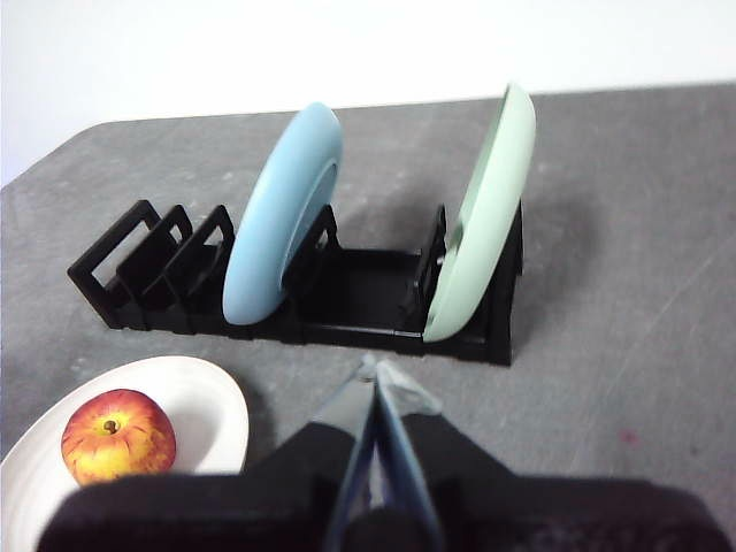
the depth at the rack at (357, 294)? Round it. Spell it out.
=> Forty-nine centimetres
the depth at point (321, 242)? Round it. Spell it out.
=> Fifty-three centimetres
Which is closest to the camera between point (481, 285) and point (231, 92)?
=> Point (481, 285)
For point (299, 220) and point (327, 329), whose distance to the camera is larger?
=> Point (327, 329)
